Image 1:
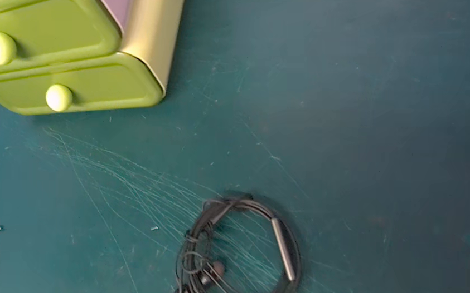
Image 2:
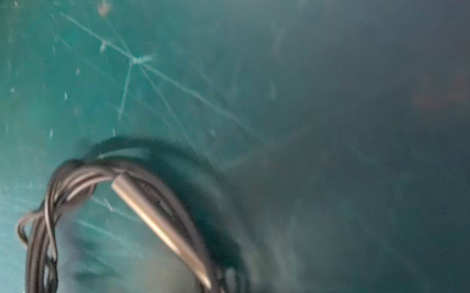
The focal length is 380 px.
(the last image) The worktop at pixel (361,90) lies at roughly 8.7 centimetres from the camera.
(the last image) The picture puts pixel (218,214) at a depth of 10.0 centimetres.
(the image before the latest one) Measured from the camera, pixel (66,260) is 30.1 centimetres away.
